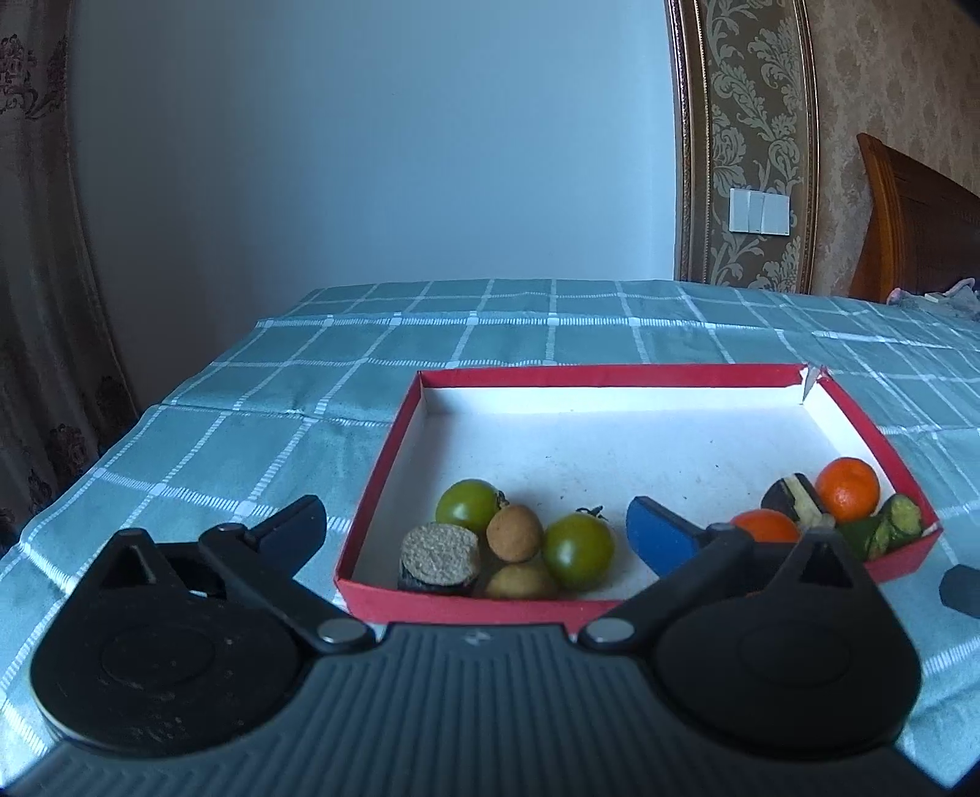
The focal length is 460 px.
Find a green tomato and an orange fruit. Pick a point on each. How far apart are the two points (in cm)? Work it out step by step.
Green tomato: pixel (471, 502), depth ≈ 20.7 cm
Orange fruit: pixel (849, 488), depth ≈ 18.1 cm
Offset in the image plane ≈ 20.4 cm
Depth offset = 20.7 − 18.1 = 2.6 cm
Total distance = √(offset in the image plane² + depth offset²) = √(20.4² + 2.6²) = 20.6 cm
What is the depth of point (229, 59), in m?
0.597
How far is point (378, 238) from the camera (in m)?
0.796
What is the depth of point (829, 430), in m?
0.265
